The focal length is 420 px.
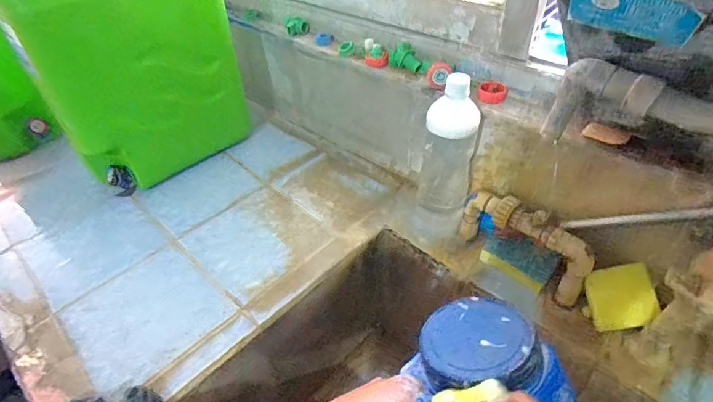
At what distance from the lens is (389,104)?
2.489 ft

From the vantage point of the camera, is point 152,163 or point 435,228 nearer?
point 435,228

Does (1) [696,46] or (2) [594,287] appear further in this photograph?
(2) [594,287]

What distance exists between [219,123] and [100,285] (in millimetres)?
387

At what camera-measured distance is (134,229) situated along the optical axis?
0.80m

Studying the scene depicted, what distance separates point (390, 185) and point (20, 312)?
0.64m

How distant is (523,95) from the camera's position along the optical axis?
25.13 inches

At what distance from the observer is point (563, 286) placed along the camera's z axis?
0.60 m

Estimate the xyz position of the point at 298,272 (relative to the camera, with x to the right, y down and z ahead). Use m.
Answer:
(-0.092, 0.113, 0.662)

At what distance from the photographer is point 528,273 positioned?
63.1 centimetres

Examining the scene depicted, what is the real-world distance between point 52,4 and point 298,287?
52.6 centimetres

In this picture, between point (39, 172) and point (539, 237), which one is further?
point (39, 172)

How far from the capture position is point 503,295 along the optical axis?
63.0 cm

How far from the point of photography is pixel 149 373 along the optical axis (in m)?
0.56

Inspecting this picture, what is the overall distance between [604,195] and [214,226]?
62.4 cm

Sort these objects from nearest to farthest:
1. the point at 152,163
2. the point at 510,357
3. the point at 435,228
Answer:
the point at 510,357 → the point at 435,228 → the point at 152,163

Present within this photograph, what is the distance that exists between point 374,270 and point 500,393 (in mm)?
425

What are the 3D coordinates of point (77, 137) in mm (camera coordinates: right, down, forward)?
(-520, -117, 777)

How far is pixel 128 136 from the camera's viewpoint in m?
0.80

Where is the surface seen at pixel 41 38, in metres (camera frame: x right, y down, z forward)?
(-0.460, -0.237, 0.610)

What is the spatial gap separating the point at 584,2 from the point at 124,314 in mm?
693

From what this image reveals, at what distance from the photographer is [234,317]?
2.005ft

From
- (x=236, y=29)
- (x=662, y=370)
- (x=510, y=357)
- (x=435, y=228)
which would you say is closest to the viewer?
(x=510, y=357)
